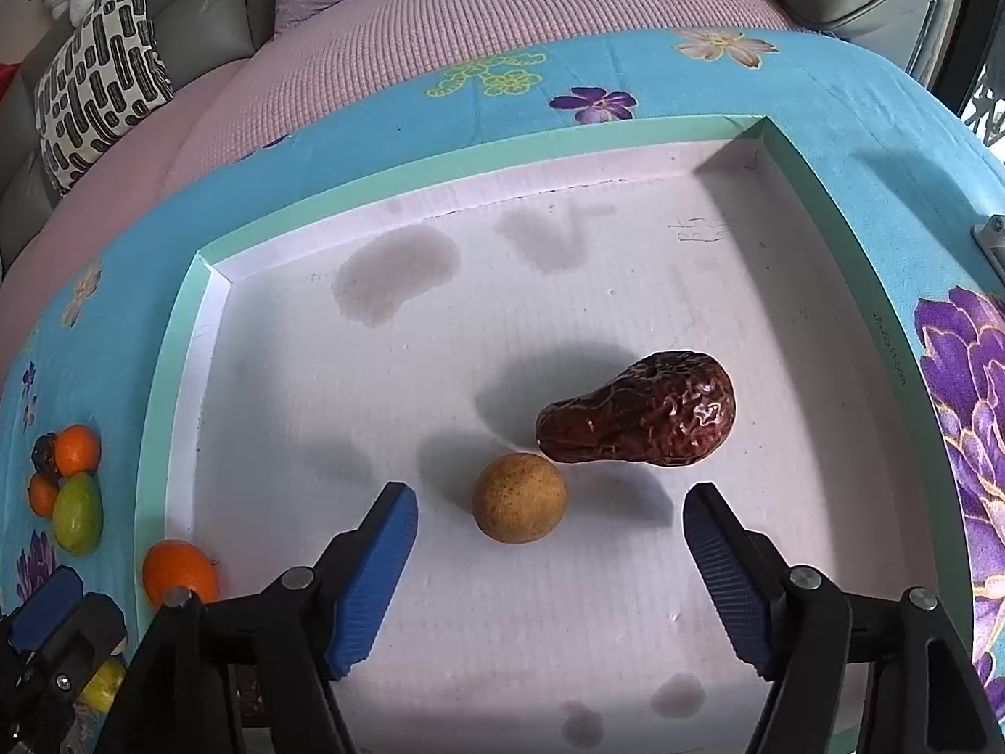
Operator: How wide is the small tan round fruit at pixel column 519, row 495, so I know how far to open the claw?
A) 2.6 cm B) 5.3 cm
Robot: A
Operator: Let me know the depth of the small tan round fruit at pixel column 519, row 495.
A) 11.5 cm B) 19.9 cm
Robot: A
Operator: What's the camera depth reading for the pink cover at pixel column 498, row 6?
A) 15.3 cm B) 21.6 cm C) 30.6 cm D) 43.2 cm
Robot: C
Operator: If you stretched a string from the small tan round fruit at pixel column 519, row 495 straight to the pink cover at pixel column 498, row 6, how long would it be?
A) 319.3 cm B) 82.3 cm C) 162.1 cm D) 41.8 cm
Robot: D
